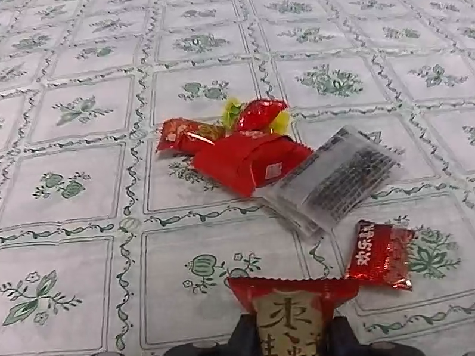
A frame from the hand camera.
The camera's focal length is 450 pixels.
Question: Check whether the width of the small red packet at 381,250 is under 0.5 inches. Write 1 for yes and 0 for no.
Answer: 0

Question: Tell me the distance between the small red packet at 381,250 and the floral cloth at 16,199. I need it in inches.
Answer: ~9.0 inches

